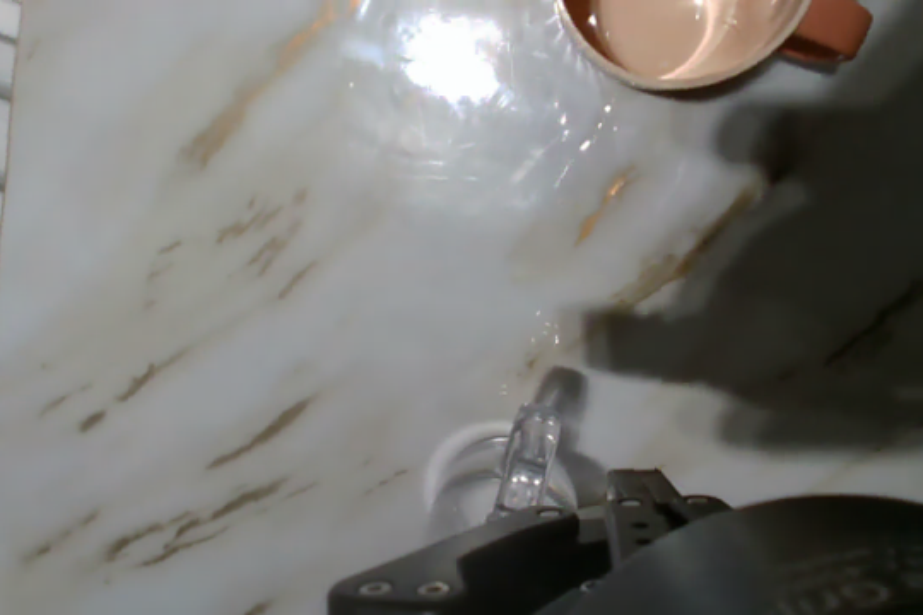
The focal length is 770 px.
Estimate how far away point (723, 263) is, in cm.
36.6
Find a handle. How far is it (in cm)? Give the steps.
Pixel: (833, 28)
Opposite edges: (795, 30), (867, 30)
Size in the image = 867 - 795 = 72 px
Physical size ≈ 2.5 cm
Depth = focal length * physical size / size in the image = 770 * 2.5 / 72 = 26.7 cm
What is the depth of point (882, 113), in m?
0.34
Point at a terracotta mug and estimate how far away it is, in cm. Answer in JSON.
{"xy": [665, 43], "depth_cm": 33.5}
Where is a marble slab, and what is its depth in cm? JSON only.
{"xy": [339, 188], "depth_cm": 37.0}
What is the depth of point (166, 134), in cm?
37.0
